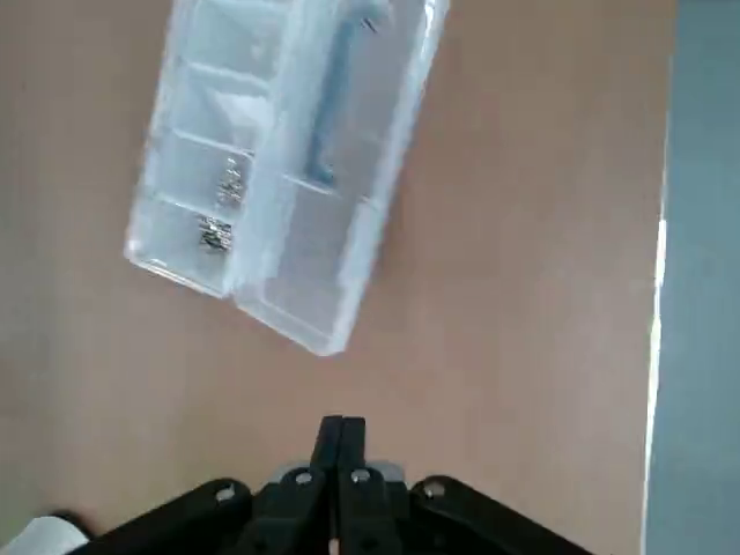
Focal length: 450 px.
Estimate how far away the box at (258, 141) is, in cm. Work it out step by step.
Real size ≈ 20.9 cm
Opposite edges: (153, 112), (396, 181)
Apparent size = √((396 − 153)² + (181 − 112)²) = 253 px
Depth = focal length × real size / apparent size = 450 × 20.9 / 253 = 37.2 cm
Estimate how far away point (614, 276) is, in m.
0.358
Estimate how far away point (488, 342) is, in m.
0.396
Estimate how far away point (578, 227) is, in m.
0.363
